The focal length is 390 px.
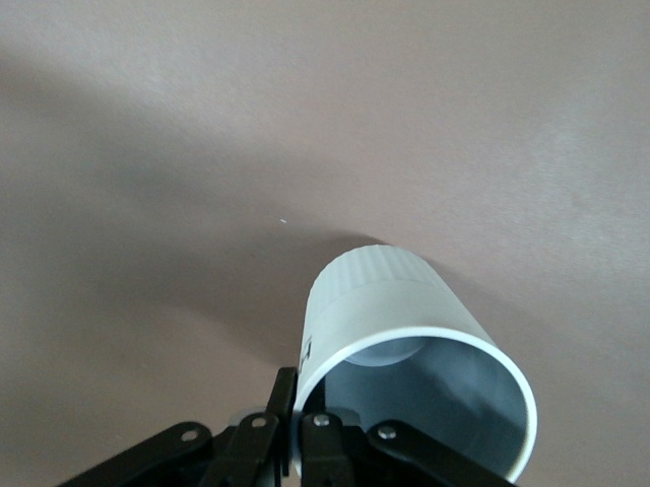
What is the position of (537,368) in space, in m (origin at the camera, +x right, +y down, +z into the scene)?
(0.127, 0.075, 0.236)

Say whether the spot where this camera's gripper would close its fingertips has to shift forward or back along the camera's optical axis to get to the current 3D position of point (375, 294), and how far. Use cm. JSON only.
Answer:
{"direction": "back", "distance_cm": 2.0}

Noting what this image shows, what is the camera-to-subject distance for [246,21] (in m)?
0.225

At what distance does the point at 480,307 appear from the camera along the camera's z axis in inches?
9.23

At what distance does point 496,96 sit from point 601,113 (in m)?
0.057

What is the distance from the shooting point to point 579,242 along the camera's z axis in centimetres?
22.3

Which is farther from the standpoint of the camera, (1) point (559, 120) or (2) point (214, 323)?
(2) point (214, 323)

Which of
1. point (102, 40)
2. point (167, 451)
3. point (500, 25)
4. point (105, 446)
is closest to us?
point (167, 451)

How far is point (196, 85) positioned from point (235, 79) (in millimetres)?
24

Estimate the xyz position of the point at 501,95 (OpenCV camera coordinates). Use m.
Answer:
(0.096, -0.083, 0.216)

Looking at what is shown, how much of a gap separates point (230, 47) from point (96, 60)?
0.085 m

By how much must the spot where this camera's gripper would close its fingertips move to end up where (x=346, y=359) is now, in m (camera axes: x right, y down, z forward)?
(0.021, 0.004, 0.053)

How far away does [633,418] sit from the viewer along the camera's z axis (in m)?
0.234

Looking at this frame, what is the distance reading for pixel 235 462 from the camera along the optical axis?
0.092 metres

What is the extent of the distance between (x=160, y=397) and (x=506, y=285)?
23.6 cm

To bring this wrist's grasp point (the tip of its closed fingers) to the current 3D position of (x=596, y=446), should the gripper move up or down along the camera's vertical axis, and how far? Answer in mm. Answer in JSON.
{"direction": "down", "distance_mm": 64}

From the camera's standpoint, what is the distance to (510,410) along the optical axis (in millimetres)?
135

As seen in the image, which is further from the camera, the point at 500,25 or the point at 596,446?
the point at 596,446

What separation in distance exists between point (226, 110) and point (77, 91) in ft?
0.321

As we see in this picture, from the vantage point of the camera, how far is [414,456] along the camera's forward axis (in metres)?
0.098

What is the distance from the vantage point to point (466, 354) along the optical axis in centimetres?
17.4

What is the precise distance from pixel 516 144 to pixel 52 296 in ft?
1.024

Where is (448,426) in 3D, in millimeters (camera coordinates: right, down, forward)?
(49, 74, 159)

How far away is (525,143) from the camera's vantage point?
0.716 feet

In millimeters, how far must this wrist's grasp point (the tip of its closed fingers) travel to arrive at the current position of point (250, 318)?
95

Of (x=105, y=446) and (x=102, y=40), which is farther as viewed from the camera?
(x=105, y=446)

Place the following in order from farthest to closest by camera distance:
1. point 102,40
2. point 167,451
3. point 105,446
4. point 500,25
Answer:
1. point 105,446
2. point 102,40
3. point 500,25
4. point 167,451
